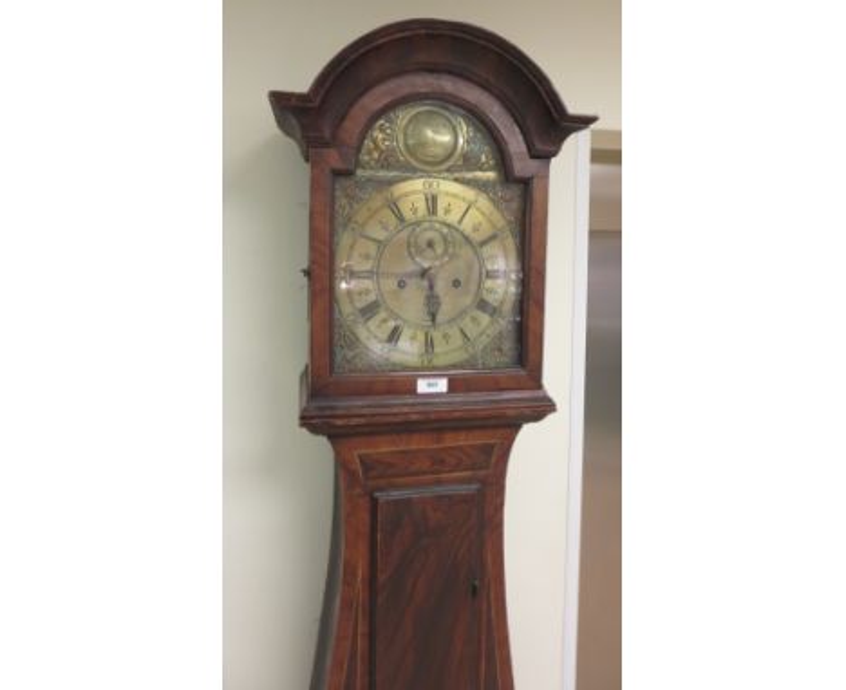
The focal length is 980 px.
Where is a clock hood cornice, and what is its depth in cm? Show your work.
Pixel: (429, 56)
Edges: (270, 93), (595, 118)
Apparent span = sqrt((595 - 270)^2 + (118 - 93)^2) = 326 px
True span ≈ 49.9 cm
Depth = focal length * true span / apparent span = 980 * 49.9 / 326 = 150.0 cm
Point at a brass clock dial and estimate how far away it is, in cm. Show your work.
Pixel: (429, 253)
Edges: (420, 369), (438, 105)
Apparent span = sqrt((438 - 420)^2 + (369 - 105)^2) = 265 px
True span ≈ 41.9 cm
Depth = focal length * true span / apparent span = 980 * 41.9 / 265 = 155.0 cm
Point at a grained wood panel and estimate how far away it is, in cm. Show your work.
Pixel: (427, 461)
Edges: (362, 466), (492, 456)
Apparent span = sqrt((492 - 362)^2 + (466 - 456)^2) = 130 px
True span ≈ 21.1 cm
Depth = focal length * true span / apparent span = 980 * 21.1 / 130 = 159.1 cm
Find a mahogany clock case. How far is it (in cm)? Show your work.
Pixel: (338, 147)
Edges: (418, 403), (436, 20)
Apparent span = sqrt((436 - 418)^2 + (403 - 20)^2) = 383 px
True span ≈ 59.3 cm
Depth = focal length * true span / apparent span = 980 * 59.3 / 383 = 151.7 cm
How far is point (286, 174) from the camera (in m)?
1.789
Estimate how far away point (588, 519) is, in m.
2.071
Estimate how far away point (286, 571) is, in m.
1.858
